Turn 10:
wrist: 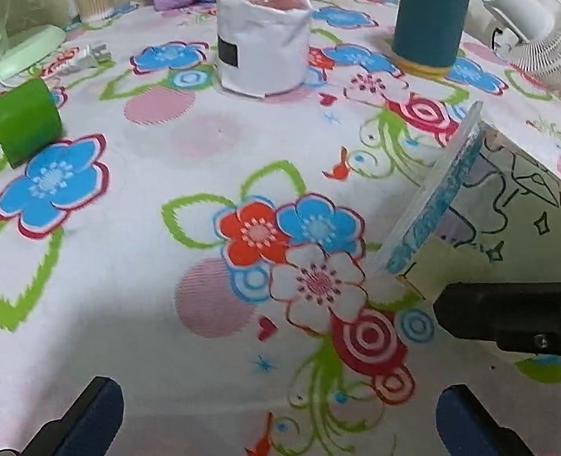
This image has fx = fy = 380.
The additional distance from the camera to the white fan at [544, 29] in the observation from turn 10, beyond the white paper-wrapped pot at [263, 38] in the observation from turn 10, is 33.5 cm.
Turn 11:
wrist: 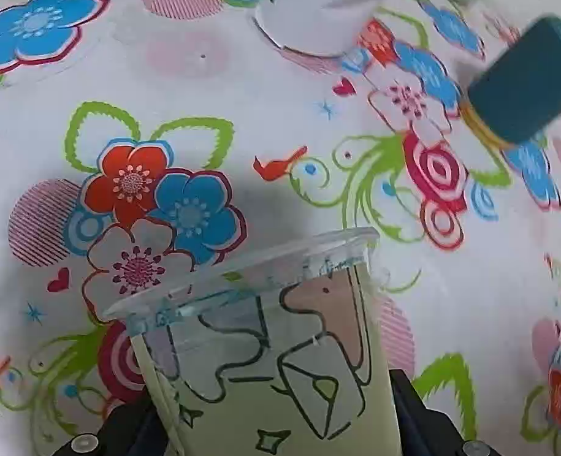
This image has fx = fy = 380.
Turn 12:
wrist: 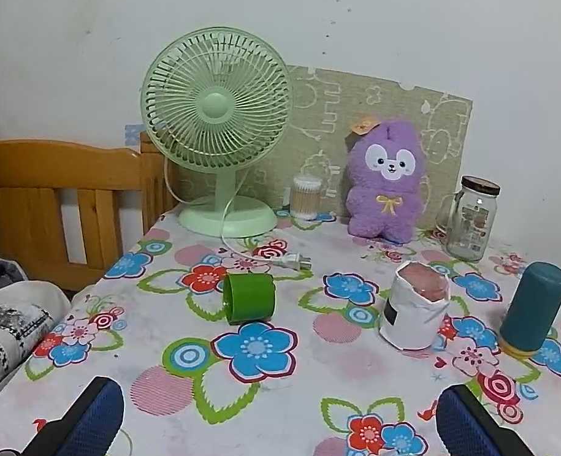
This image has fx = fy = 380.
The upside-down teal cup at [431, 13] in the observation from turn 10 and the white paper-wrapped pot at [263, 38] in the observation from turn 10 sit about 14.9 cm from each other.
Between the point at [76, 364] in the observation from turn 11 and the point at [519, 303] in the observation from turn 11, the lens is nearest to the point at [76, 364] in the observation from turn 11.
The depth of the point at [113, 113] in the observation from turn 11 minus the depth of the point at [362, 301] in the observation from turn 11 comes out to 7.1 cm.
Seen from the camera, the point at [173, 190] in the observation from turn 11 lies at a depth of 14.8 cm.
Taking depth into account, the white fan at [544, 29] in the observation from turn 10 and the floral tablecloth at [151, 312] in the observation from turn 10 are 85.3 cm apart.
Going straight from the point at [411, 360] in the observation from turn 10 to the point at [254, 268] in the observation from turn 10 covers 7.6 cm.
